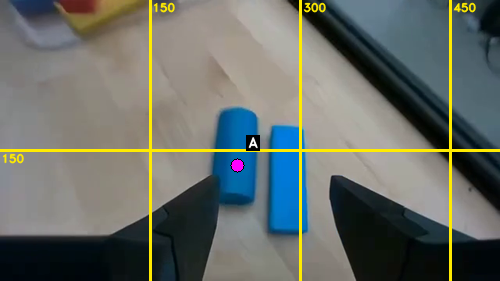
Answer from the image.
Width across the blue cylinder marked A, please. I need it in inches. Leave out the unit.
1.1
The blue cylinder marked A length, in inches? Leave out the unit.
2.6
